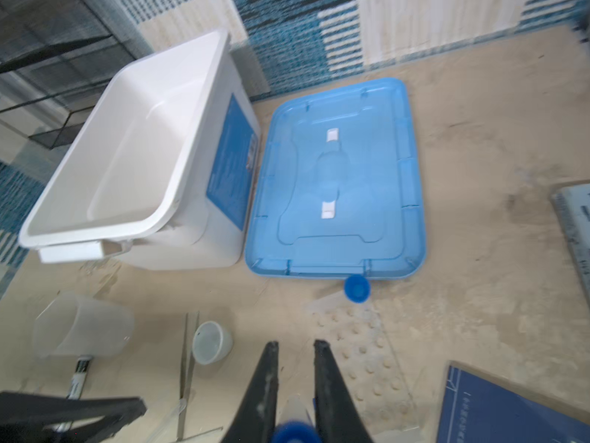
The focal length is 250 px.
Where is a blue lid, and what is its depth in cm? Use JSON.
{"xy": [336, 223], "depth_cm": 35.6}
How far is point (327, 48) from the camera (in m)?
0.495
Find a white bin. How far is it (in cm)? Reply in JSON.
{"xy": [145, 194], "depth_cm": 45.7}
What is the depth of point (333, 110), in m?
0.463
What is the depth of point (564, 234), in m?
0.269
